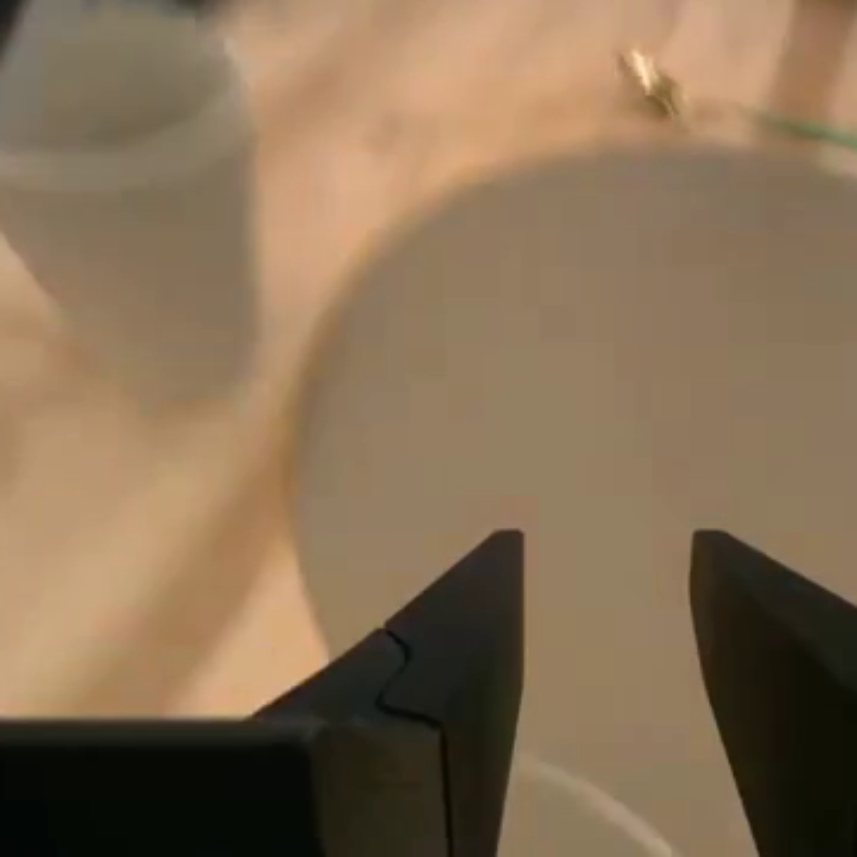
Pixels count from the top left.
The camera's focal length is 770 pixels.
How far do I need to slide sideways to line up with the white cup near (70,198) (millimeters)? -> 131 millimeters left or so.
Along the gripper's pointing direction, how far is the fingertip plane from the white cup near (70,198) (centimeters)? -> Something like 10.8 centimeters.
